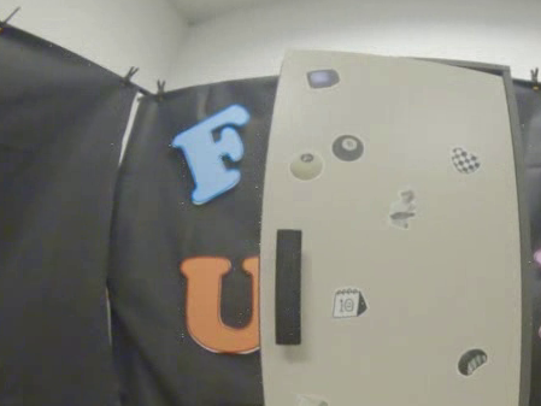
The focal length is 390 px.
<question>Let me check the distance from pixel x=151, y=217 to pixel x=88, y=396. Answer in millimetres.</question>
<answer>Around 684 millimetres, point to point.</answer>
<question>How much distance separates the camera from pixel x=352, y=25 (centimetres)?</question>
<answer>Looks like 166.6 centimetres.</answer>
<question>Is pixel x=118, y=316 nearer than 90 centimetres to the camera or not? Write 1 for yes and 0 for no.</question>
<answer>0</answer>
